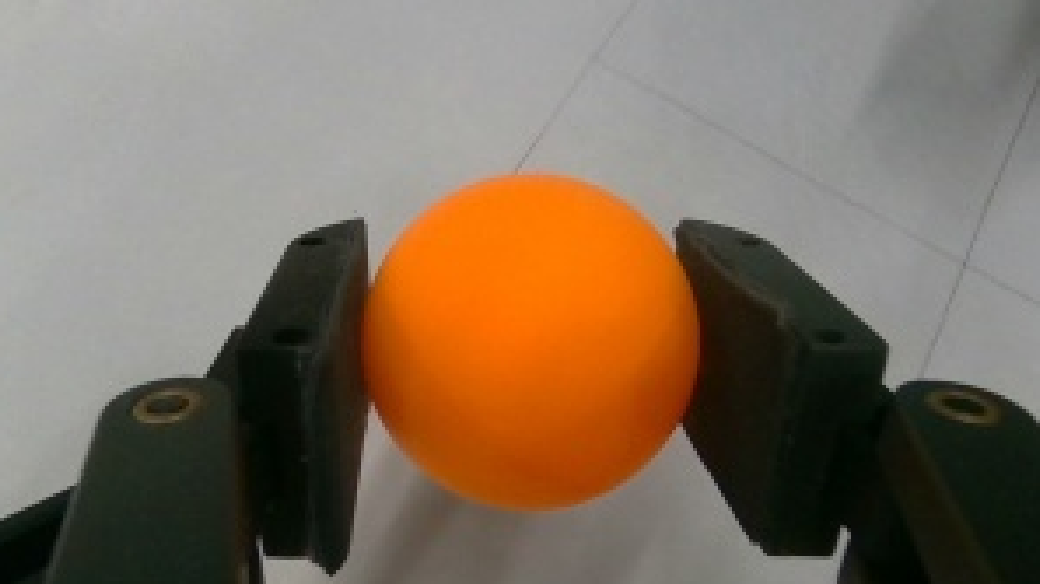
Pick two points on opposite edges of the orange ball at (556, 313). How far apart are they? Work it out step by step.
Actual size ≈ 3.9 cm
Endpoints: (413, 458), (645, 225)
Size in the image = √((645 − 413)² + (458 − 225)²) = 329 px
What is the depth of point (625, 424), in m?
0.084
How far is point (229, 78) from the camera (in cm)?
16.4
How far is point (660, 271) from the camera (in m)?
0.087
